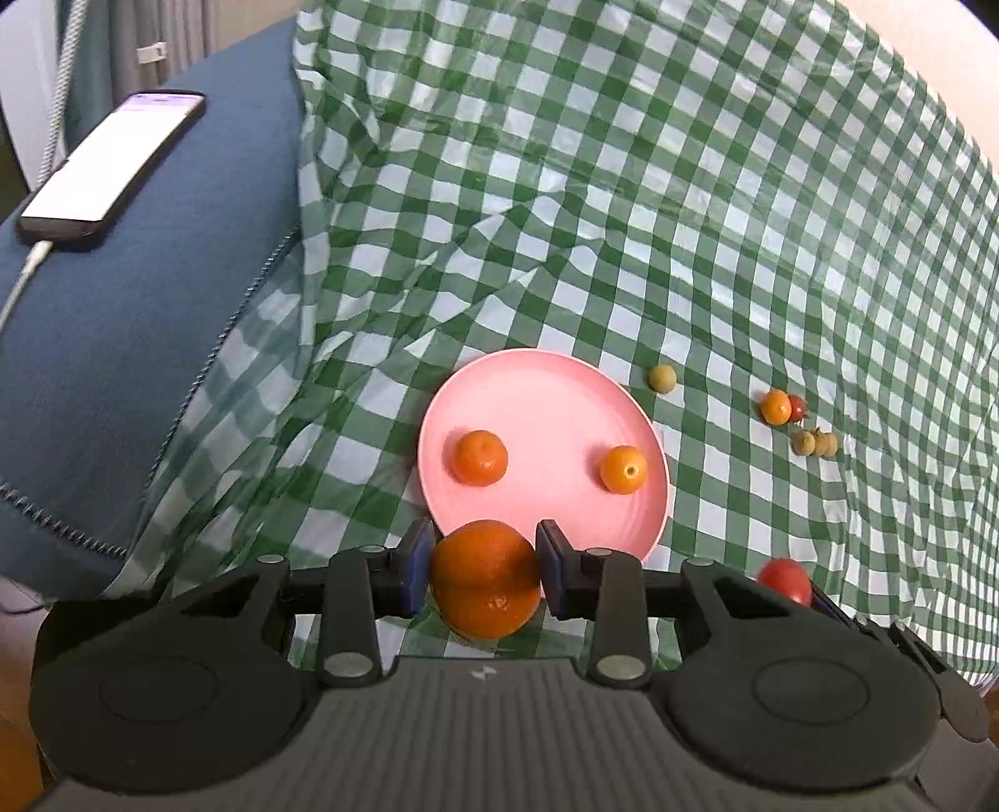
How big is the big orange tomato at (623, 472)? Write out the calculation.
Real span ≈ 3.7 cm
Endpoints: (623, 446), (623, 494)
Apparent span = 494 − 446 = 48 px
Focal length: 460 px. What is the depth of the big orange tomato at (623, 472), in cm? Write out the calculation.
Distance = focal length × real span / apparent span = 460 × 3.7 / 48 = 35.5 cm
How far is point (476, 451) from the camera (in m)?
0.312
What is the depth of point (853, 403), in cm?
48.6
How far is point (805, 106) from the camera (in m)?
0.394
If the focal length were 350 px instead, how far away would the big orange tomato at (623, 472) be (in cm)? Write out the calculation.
Distance = focal length × real span / apparent span = 350 × 3.7 / 48 = 27.0 cm
